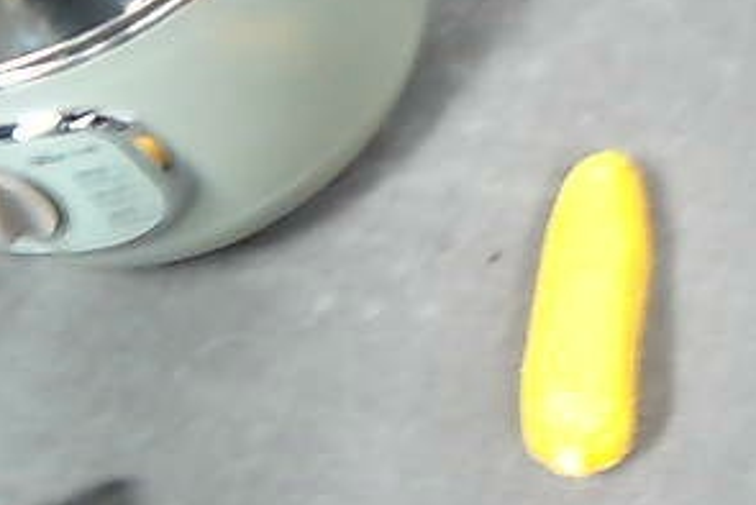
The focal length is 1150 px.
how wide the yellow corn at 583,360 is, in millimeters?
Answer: Maybe 40 millimeters.
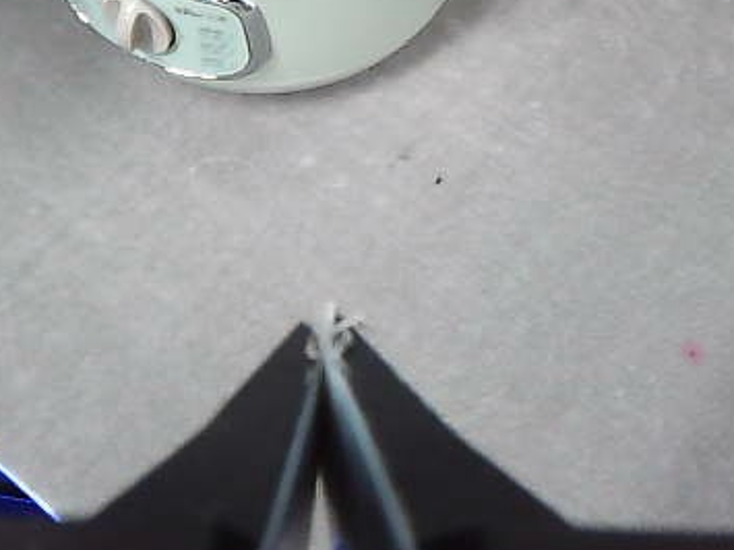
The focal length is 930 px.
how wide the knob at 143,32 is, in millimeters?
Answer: Maybe 37 millimeters.
